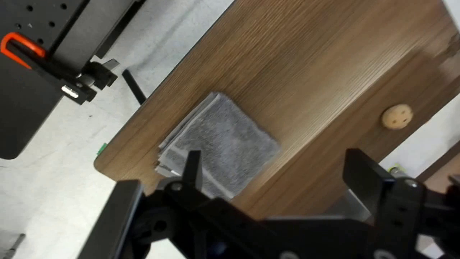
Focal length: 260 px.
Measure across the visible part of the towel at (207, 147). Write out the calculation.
True size ~ 17.3 cm
Endpoints: (180, 122), (246, 185)
Apparent size = sqrt((246 - 180)**2 + (185 - 122)**2) = 91 px
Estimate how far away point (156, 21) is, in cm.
103.0
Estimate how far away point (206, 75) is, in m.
0.432
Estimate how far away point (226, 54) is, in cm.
42.4
